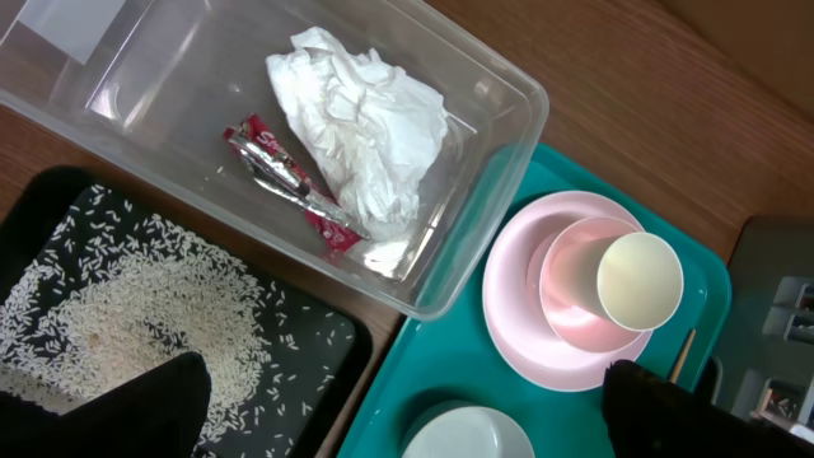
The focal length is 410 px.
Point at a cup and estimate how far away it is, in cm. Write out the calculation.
Position in the image: (617, 277)
Opposite edges: (610, 236), (623, 327)
Size in pixels = √((623 - 610)² + (327 - 236)²) = 92 px
Real size ≈ 7.0 cm
Distance from the camera = focal length × real size / size in pixels = 410 × 7.0 / 92 = 31.2 cm
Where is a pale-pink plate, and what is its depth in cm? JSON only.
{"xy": [561, 368], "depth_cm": 39.5}
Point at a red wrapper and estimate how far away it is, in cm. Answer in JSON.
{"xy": [340, 237], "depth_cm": 34.3}
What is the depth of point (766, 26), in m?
0.393
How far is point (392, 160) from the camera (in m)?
0.329
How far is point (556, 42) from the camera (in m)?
0.407
